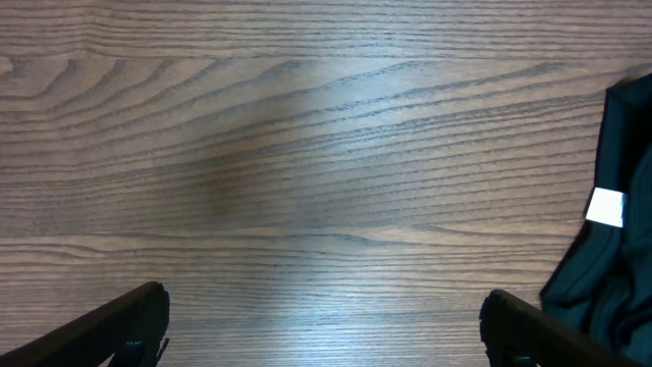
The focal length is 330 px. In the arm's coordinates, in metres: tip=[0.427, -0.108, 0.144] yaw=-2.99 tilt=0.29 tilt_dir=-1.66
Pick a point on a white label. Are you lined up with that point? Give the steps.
White label: at (607, 199)
Spot straight below the gripper: (311, 195)
Gap right in the image ~ 0.232 m
Gap up in the image ~ -0.003 m
Image right, in the arm's axes = (cos(yaw), sin(yaw)) = (cos(-2.99), sin(-2.99)) = (-0.989, -0.151)
Image up, in the arm's axes = (-sin(yaw), cos(yaw)) = (0.151, -0.989)
Move = gap right * image right + gap up * image up = 0.232 * (-0.989, -0.151) + (-0.003) * (0.151, -0.989) = (-0.230, -0.032) m
Target = tip + move = (0.427, -0.108) + (-0.230, -0.032) = (0.197, -0.140) m
Distance to move = sqrt((-0.230)**2 + (-0.032)**2) = 0.232 m
Lined up (within 0.02 m)? 0.232 >= 0.02, so no
